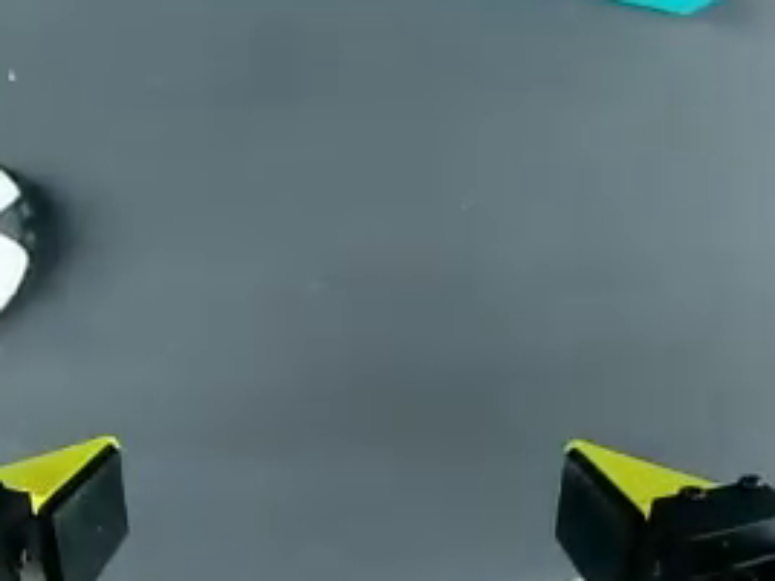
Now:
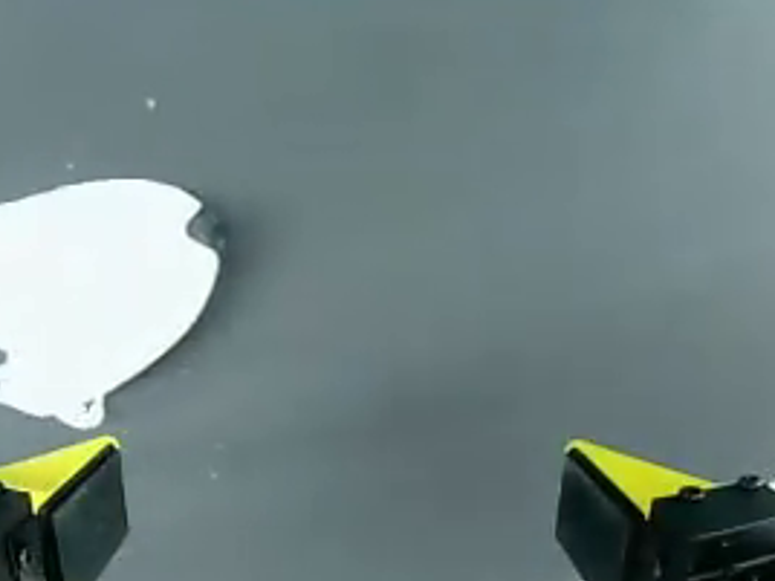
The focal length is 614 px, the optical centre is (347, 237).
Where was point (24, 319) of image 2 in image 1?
out of view
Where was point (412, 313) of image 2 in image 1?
[222, 332]
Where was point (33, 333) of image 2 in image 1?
out of view
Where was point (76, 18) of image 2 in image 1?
out of view
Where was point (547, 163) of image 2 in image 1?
[405, 199]
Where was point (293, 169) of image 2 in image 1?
[130, 164]
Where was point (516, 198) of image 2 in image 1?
[359, 231]
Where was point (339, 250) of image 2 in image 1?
[160, 255]
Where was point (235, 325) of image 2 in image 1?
[46, 312]
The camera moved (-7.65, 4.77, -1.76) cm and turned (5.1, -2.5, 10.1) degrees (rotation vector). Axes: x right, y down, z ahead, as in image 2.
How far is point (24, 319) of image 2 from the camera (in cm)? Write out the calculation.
In image 1: out of view, so can't triangulate
Depth by eye ≈ 25.5 cm
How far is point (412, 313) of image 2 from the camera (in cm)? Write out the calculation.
In image 1: (222, 332)
Lens distortion: small
With the camera's turn undone = (222, 332) rotated by (-5.1, 2.5, -10.1) degrees = (271, 406)
Shift in x = 271 - 412 = -141 px
Pixels from centre = 271 - 347 = -76 px
Depth = (focal length × move right - pixels from centre × move ahead) / shift = (614 × (-7.65) - (-76) × (-1.76)) / (-141) = (-4697.1 - 133.76) / (-141) = -4830.86 / (-141) = 34.3 cm
